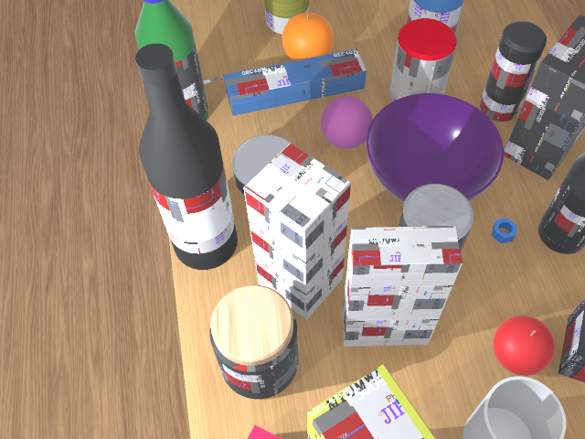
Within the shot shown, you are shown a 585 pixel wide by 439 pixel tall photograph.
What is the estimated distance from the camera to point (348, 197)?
0.61m

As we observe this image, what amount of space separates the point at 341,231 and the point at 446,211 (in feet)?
0.38

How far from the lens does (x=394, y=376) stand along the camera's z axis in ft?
2.28

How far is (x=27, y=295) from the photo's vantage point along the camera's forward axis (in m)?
1.47

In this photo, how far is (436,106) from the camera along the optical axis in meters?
0.83

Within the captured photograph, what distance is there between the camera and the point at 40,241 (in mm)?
1545

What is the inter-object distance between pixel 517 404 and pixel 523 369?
0.119ft

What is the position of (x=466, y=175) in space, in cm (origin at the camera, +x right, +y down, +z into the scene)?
(22.1, -5.6, 81.7)

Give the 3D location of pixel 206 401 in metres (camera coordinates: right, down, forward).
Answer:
(-0.090, 0.191, 0.686)

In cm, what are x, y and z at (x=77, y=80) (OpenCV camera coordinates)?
(-58.7, -38.1, 181.2)

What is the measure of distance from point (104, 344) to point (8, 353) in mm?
199

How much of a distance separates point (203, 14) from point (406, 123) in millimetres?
374

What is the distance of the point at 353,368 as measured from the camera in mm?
700

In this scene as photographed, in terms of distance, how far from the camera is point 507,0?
100.2 cm

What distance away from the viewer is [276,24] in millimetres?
950

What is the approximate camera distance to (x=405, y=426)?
0.46 meters

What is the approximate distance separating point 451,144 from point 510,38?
149 millimetres

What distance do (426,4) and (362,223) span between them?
12.70 inches
